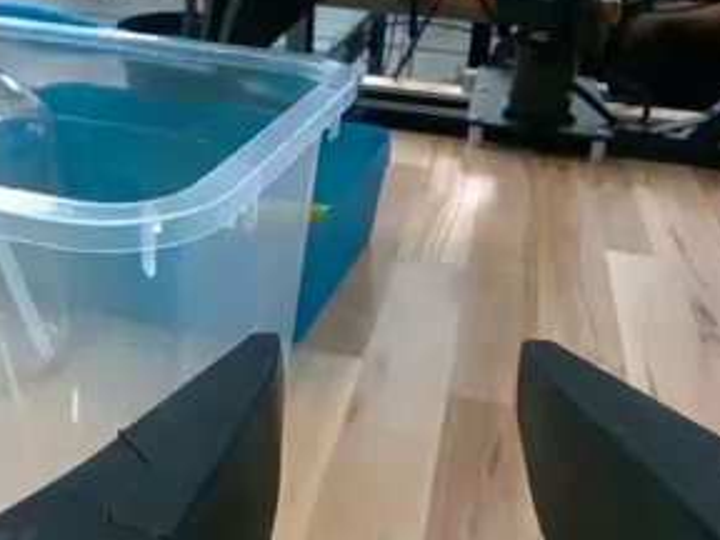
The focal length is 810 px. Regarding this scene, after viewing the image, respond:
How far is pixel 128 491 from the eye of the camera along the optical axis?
6.4 centimetres

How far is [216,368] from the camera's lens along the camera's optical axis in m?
0.09

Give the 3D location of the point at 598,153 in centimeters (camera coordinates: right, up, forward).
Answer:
(20.7, 10.1, 70.3)

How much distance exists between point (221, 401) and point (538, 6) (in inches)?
25.25

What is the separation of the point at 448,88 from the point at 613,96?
182mm

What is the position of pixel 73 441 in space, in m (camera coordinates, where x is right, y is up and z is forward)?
(-0.091, -0.054, 0.258)

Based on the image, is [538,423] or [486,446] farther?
[486,446]

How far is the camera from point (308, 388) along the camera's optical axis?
36.8cm

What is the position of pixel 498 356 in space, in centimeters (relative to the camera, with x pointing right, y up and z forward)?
(6.7, -4.2, 40.0)

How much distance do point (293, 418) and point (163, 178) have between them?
0.443 feet

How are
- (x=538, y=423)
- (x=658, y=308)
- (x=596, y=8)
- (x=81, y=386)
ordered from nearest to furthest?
(x=538, y=423), (x=81, y=386), (x=658, y=308), (x=596, y=8)

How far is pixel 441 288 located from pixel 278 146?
23.0cm

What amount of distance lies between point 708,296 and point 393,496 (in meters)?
0.26

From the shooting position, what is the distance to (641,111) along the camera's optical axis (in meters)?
0.79

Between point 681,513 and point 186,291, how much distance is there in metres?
0.17

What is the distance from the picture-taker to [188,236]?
20.0cm

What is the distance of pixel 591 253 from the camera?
512mm

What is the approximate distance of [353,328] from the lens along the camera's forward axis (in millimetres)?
415

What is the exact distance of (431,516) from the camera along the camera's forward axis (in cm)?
30.5

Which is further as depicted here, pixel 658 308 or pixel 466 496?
pixel 658 308

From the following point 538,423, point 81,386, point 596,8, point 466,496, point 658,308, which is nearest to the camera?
point 538,423

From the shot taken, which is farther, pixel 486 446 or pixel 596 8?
pixel 596 8

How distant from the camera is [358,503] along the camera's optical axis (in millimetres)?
308
